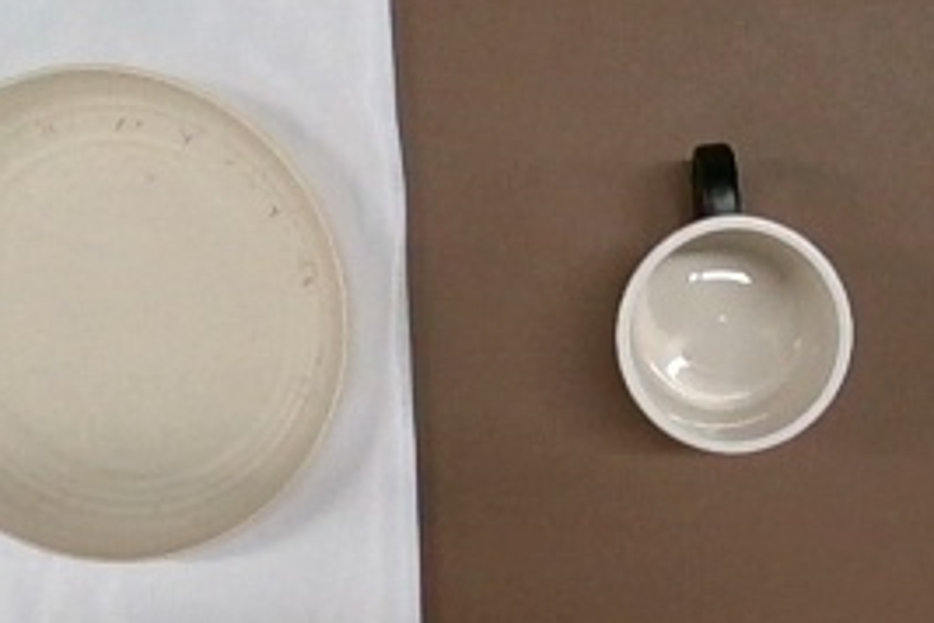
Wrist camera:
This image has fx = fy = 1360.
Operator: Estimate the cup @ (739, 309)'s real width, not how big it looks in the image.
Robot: 10.2 centimetres
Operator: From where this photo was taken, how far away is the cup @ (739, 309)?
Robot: 62.2 centimetres
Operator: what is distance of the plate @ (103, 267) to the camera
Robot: 62.8 centimetres
